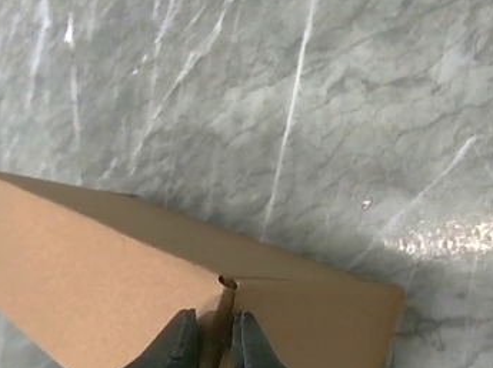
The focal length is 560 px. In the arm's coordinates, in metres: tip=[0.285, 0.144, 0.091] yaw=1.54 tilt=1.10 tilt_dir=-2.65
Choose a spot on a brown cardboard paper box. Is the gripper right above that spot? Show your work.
Brown cardboard paper box: at (89, 270)
Spot straight below the gripper: (297, 316)
Error right in the image ≈ -0.059 m
Error up in the image ≈ 0.014 m
Image right, in the arm's axes = (cos(yaw), sin(yaw)) = (cos(1.54), sin(1.54)) = (0.031, 1.000)
Image up, in the arm's axes = (-sin(yaw), cos(yaw)) = (-1.000, 0.031)
Move = error right × image right + error up × image up = -0.059 × (0.031, 1.000) + 0.014 × (-1.000, 0.031) = (-0.016, -0.059) m
Goal = tip + move = (0.285, 0.144) + (-0.016, -0.059) = (0.269, 0.085) m
Distance to move = √((-0.016)² + (-0.059)²) = 0.061 m
Lined up (within 0.02 m)? 0.061 ≥ 0.02, so no
